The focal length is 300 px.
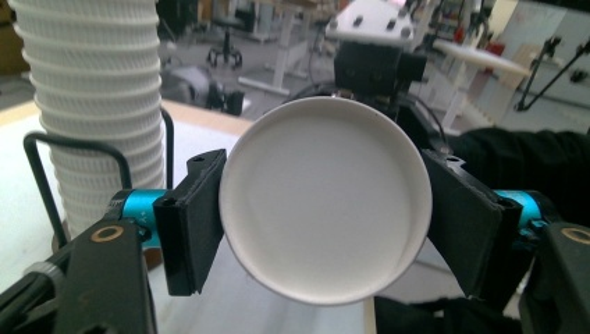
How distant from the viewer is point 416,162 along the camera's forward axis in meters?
0.088

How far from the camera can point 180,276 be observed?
76 millimetres

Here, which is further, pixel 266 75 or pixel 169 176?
pixel 266 75

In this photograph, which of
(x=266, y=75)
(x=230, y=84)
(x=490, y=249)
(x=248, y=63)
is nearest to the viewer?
(x=490, y=249)

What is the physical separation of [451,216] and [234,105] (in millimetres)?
2048

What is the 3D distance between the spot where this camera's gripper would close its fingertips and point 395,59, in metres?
0.117

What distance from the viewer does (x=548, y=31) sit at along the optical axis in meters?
3.417

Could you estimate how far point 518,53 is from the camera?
3.717 meters

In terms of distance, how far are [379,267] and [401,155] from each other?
0.033 metres

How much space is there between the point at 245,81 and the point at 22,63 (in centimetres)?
156.4

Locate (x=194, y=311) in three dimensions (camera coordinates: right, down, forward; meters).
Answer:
(-0.082, 0.119, 0.246)

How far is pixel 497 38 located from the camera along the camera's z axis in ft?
13.104

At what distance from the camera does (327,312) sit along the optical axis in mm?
270

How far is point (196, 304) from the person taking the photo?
25.1cm

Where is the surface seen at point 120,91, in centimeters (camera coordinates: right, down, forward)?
(-11.2, -4.8, 19.3)

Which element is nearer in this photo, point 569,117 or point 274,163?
point 274,163

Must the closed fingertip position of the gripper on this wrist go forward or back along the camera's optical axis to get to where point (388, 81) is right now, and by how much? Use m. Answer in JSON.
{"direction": "forward", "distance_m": 0.082}

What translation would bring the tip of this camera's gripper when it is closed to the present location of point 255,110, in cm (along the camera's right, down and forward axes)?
(-30.2, -42.1, 217.0)

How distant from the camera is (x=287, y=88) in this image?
2.856 m

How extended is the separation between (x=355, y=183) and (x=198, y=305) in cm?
21.9

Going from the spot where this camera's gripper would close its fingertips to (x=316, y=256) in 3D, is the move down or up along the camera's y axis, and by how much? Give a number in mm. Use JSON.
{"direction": "down", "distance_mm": 19}

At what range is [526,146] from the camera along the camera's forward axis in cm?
32.2

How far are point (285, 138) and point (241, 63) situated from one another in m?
3.362

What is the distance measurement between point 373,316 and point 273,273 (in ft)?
0.789

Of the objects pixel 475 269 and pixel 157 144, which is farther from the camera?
pixel 157 144

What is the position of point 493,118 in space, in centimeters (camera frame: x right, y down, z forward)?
(202.2, -47.2, 303.4)

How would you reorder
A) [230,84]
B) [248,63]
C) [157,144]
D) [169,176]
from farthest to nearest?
[248,63] > [230,84] > [169,176] > [157,144]
